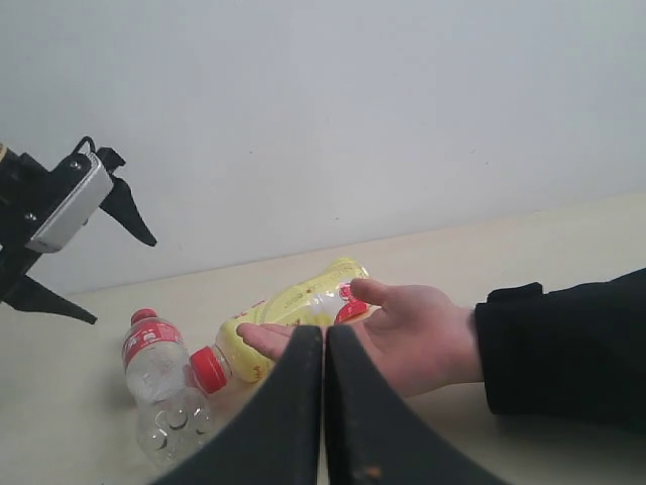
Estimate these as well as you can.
The distance from the camera to the red cap at [208, 370] comes out to 46.0 centimeters.
The red label at [152, 334] is at a depth of 49.8 centimeters.
As for the surface at [576, 236] and the surface at [116, 469], the farther away is the surface at [576, 236].
A straight line from the red cap at [208, 370] to the red label at [152, 334] would be 7.8 centimeters long.
Measured from the camera, the surface at [59, 207] is 33.2 centimeters away.
